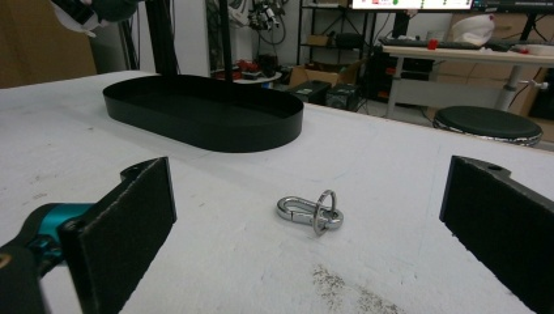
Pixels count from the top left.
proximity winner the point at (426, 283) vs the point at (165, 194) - The point at (165, 194).
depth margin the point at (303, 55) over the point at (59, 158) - 3.02 metres.
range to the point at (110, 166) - 0.26 metres.
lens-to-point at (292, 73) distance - 2.75 metres.
